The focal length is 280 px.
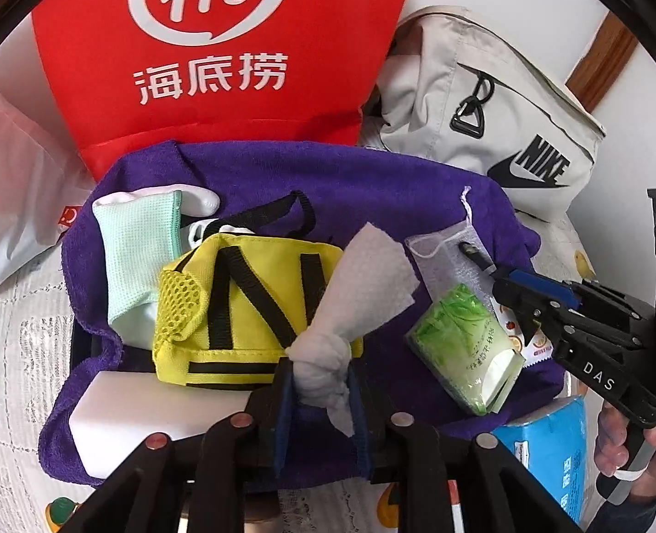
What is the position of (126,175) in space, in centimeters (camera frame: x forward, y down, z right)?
(15.6, -6.9, -14.1)

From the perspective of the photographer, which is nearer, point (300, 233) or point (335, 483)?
point (335, 483)

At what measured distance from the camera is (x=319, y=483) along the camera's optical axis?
0.100 m

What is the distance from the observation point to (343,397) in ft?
0.370

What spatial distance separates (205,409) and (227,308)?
0.158 feet

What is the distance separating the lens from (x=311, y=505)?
118mm

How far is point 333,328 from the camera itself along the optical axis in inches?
4.29

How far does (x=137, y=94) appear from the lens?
0.406 ft

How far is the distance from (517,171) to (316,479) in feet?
0.999

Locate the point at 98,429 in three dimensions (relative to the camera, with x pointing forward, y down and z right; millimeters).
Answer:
(62, 55, -82)

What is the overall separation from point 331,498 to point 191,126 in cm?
25.5

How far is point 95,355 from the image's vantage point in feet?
0.338

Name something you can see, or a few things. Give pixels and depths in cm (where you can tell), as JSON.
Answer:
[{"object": "pouch", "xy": [243, 306], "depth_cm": 12.8}, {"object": "green pack", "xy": [462, 343], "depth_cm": 15.1}, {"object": "matt red bag", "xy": [215, 58]}]

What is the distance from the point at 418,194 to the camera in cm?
23.0

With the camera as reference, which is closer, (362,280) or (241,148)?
(362,280)

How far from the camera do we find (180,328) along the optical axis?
0.101 metres

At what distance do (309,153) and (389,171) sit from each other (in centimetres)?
6.7

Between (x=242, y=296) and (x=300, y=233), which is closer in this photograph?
(x=242, y=296)
